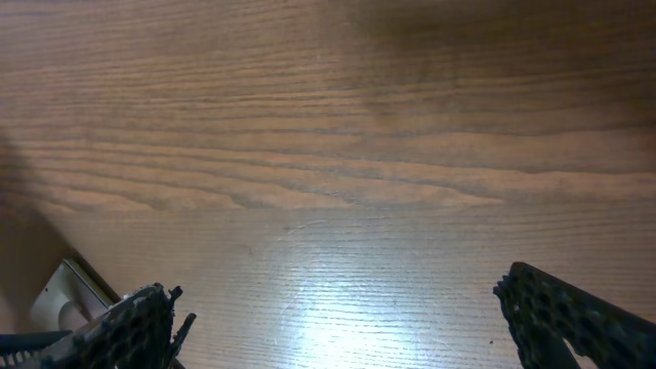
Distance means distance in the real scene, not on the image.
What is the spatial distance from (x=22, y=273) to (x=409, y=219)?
0.379m

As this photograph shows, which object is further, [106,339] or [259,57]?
[259,57]

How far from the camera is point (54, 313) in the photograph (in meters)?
0.311

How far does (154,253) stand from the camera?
0.296m

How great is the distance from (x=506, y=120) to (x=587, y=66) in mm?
60

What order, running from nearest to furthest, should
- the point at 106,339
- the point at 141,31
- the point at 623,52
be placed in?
the point at 106,339 → the point at 623,52 → the point at 141,31

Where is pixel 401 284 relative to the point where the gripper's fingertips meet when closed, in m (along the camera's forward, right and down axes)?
(0.155, 0.058, 0.042)

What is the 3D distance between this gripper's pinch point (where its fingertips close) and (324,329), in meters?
0.188

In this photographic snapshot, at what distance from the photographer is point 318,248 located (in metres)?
0.263

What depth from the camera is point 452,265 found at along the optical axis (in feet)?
0.795

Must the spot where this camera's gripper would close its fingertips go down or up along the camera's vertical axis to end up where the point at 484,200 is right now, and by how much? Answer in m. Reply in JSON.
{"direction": "up", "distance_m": 0.023}

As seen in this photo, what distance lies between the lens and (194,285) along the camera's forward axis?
288 millimetres

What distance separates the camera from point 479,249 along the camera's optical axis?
23.8cm

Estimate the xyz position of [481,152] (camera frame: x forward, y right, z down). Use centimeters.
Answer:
(23.6, 11.1, -2.2)

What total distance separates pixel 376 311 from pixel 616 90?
224 mm

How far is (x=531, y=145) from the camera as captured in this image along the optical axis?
22.9 centimetres

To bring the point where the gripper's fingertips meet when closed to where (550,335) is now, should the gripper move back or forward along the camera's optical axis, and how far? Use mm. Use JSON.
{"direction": "back", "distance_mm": 27}

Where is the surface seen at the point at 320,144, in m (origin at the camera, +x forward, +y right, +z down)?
(0.260, -0.004, -0.030)

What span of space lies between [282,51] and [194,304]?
22.7 cm

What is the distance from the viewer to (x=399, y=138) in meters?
0.247

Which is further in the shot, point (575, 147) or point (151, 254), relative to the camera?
point (151, 254)

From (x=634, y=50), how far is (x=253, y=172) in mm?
277

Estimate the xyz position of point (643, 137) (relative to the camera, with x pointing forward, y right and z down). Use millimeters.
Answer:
(215, 207, -29)

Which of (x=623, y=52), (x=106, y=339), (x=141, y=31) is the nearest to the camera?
(x=106, y=339)

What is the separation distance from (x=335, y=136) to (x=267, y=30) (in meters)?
0.103

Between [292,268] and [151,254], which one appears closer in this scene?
[292,268]

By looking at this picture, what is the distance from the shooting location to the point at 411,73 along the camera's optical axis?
244mm
